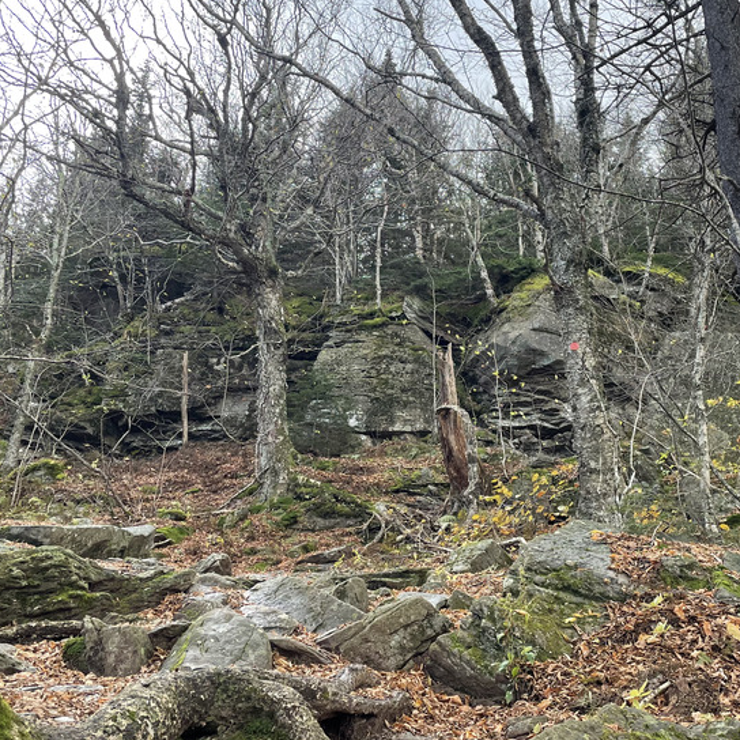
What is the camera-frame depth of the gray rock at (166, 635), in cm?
661.3
